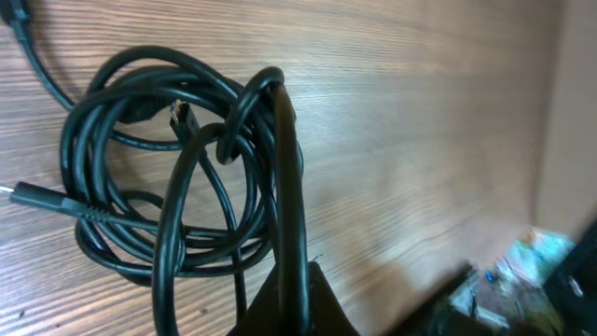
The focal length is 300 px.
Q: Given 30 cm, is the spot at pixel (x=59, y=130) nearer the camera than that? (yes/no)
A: Yes.
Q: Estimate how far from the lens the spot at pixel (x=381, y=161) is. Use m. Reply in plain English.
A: Measured from the camera, the spot at pixel (x=381, y=161) is 0.350 m away.
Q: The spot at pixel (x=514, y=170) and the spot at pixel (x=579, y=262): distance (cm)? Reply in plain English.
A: The Euclidean distance from the spot at pixel (x=514, y=170) to the spot at pixel (x=579, y=262) measures 43.4 cm.
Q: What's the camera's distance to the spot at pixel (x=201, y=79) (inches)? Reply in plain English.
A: The spot at pixel (x=201, y=79) is at a depth of 5.2 in.
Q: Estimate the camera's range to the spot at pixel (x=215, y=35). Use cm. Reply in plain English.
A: The estimated depth of the spot at pixel (x=215, y=35) from the camera is 21.2 cm.
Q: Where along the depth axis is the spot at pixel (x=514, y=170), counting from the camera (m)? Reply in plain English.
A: The spot at pixel (x=514, y=170) lies at roughly 0.629 m from the camera.
